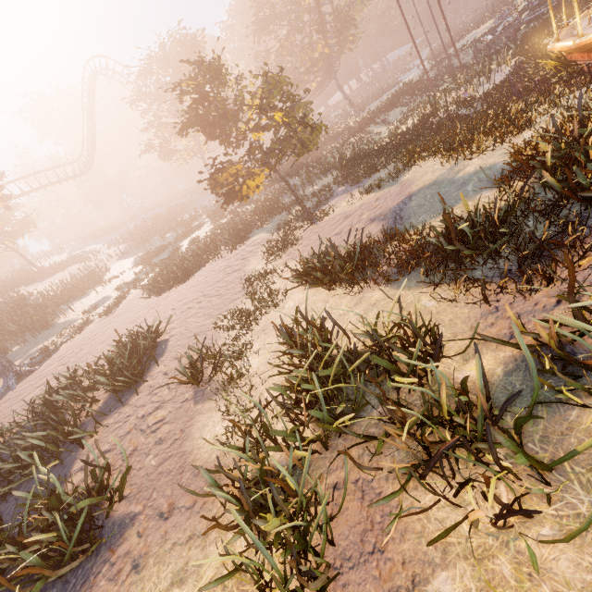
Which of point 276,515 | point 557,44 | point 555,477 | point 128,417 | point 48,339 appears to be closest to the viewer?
point 555,477

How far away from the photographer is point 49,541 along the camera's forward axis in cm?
496

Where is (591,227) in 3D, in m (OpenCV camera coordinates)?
(4.63, -1.08, 4.63)

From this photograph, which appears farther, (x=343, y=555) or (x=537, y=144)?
(x=537, y=144)

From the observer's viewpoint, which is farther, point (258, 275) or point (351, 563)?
point (258, 275)

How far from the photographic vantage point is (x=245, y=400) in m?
6.47

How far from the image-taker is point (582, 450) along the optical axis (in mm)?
2391

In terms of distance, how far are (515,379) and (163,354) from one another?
9.52 meters

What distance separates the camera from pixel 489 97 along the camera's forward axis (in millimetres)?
17094

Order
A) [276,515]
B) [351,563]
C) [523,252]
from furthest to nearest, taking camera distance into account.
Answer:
[523,252]
[276,515]
[351,563]

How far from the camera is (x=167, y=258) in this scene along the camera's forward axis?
74.8 feet

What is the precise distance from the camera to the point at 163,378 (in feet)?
28.2

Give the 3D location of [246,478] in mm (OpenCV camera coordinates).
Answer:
(-735, 2715, 4398)

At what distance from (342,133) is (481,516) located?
3998 cm

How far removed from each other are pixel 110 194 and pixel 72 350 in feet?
173

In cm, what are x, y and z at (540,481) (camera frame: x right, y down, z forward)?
(229, 174, 278)

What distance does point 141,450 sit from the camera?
6426 mm

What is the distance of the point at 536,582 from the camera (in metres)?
2.40

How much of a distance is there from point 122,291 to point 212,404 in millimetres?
18103

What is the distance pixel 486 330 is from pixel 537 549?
261 cm

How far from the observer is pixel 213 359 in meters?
8.41

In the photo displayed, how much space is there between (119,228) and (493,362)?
2243 inches

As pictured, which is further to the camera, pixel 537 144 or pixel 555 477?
pixel 537 144
